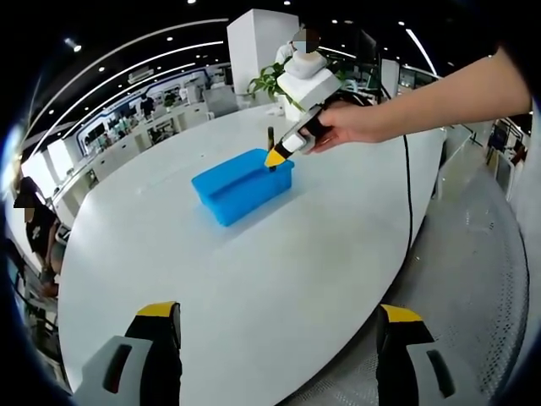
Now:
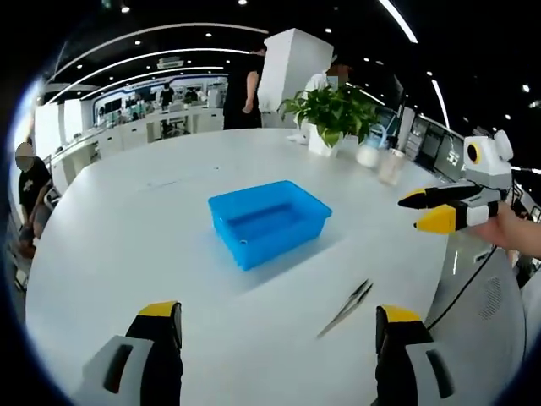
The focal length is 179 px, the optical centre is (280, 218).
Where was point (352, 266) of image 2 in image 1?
[324, 207]
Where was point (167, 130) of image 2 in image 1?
[156, 137]
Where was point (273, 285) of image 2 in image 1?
[250, 233]
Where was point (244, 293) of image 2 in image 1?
[228, 243]
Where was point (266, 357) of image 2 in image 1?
[246, 292]
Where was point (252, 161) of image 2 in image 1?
[232, 142]
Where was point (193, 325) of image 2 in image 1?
[190, 276]
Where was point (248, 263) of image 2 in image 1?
[229, 220]
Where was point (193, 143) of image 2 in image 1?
[180, 140]
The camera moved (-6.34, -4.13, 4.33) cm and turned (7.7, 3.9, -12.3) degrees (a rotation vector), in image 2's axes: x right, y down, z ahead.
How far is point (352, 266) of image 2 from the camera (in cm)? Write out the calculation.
In image 1: (324, 207)
Lens distortion: too large to triangulate
Estimated depth ≈ 26.6 cm
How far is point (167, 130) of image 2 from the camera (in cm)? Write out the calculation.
In image 1: (156, 137)
Lens distortion: too large to triangulate
Estimated depth ≈ 329.0 cm
